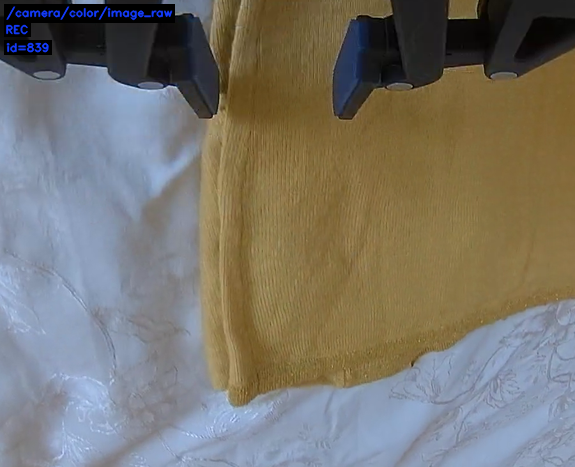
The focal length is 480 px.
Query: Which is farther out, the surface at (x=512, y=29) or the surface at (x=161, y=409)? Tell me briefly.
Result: I'd go with the surface at (x=161, y=409).
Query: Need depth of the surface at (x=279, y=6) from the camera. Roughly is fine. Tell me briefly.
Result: The camera is 163 mm from the surface at (x=279, y=6).
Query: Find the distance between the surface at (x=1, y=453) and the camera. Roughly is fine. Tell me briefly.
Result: Roughly 258 mm.
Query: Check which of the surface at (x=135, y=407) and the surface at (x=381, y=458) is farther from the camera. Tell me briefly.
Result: The surface at (x=381, y=458), I'd say.
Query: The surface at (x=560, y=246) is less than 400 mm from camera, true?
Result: yes
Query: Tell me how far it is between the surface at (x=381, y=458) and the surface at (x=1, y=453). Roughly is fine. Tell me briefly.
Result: Best guess: 292 mm.
